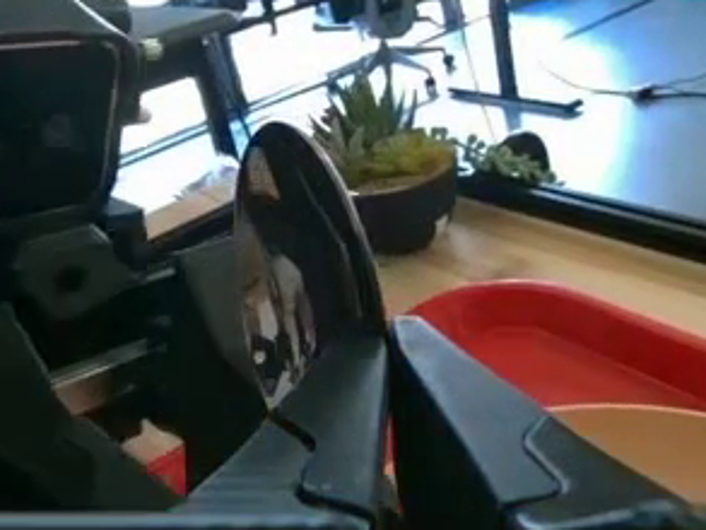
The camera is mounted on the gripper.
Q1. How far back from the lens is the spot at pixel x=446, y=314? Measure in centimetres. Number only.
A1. 48.3

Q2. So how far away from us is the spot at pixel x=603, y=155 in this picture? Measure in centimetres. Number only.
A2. 283.1

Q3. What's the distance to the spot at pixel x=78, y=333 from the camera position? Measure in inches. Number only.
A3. 6.7

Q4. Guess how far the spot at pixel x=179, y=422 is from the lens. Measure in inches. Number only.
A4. 7.1

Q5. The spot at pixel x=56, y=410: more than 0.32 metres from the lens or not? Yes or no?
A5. no

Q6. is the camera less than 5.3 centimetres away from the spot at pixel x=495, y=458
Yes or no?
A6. no

